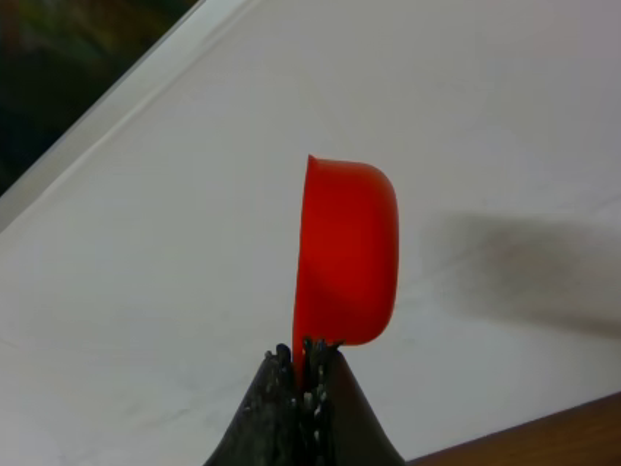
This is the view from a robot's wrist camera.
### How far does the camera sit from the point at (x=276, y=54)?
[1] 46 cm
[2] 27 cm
2

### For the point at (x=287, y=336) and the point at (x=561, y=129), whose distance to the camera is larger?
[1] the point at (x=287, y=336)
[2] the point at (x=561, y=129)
1

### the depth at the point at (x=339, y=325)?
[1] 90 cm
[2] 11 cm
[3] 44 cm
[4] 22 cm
2

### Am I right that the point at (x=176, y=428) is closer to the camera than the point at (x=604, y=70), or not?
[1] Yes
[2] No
2

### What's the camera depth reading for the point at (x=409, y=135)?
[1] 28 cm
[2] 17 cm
1

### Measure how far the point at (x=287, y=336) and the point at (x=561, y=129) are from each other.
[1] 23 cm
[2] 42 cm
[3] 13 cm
1

